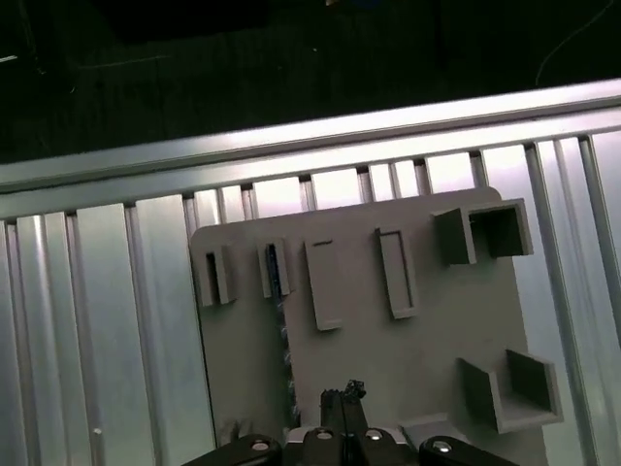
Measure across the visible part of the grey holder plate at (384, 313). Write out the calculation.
Physical span ~ 20.7 cm
Edge pixels: (208, 369), (522, 325)
Span in the image = sqrt((522 - 208)**2 + (369 - 325)**2) = 317 px
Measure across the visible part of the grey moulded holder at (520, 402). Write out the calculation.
Physical span ~ 5.2 cm
Edge pixels: (466, 399), (556, 381)
Span in the image = sqrt((556 - 466)**2 + (399 - 381)**2) = 92 px
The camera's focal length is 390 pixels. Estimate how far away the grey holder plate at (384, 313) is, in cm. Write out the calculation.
Depth = focal length * physical span / span in the image = 390 * 20.7 / 317 = 25.5 cm
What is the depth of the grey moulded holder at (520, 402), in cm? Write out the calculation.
Depth = focal length * physical span / span in the image = 390 * 5.2 / 92 = 22.0 cm
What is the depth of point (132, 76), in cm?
107.0
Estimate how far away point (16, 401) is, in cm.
24.5
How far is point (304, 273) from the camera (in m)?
0.25
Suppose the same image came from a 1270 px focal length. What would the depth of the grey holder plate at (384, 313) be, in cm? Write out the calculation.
Depth = focal length * physical span / span in the image = 1270 * 20.7 / 317 = 82.9 cm
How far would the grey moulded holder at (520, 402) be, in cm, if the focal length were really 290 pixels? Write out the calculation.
Depth = focal length * physical span / span in the image = 290 * 5.2 / 92 = 16.4 cm
